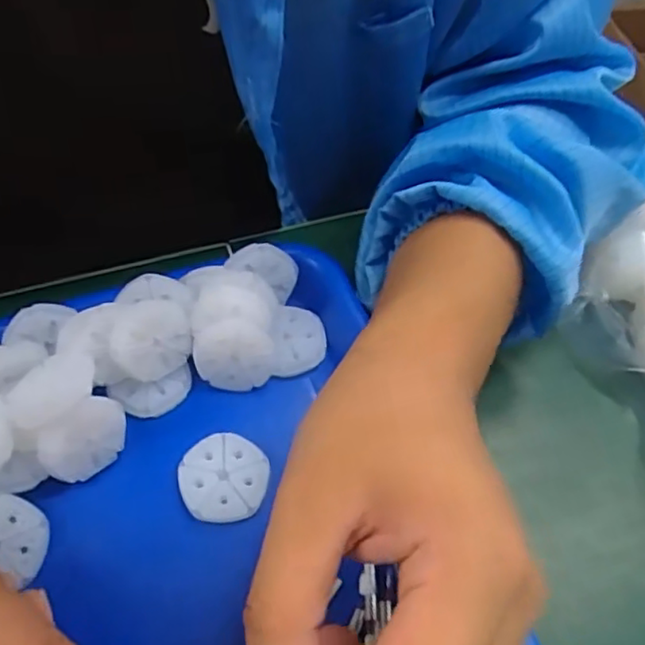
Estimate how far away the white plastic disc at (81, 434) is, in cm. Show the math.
Edge pixels: (43, 468), (124, 412)
Real size: about 4.2 cm
Size in the image = sqrt((124 - 43)^2 + (468 - 412)^2) = 98 px
Focal length: about 640 px
Depth = focal length * real size / size in the image = 640 * 4.2 / 98 = 27.4 cm
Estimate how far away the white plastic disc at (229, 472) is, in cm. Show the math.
Edge pixels: (177, 478), (270, 478)
Real size: about 4.1 cm
Size in the image = 270 - 177 = 93 px
Depth = focal length * real size / size in the image = 640 * 4.1 / 93 = 28.2 cm
